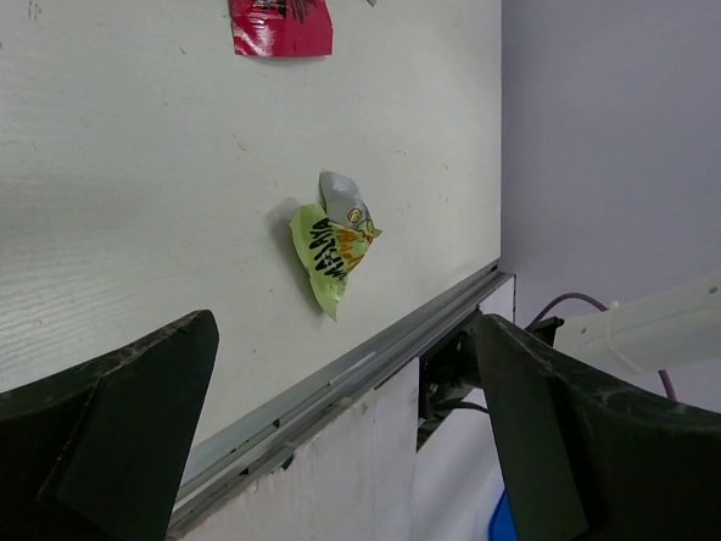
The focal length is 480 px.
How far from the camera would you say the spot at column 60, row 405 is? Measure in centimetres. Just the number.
7.6
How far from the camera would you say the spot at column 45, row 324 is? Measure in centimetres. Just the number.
18.4
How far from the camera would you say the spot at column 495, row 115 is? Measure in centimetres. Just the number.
68.2
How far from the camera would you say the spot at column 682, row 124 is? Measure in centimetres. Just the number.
65.3
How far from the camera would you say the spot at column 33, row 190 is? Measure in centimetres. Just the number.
17.7
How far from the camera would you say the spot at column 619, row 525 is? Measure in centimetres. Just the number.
6.8
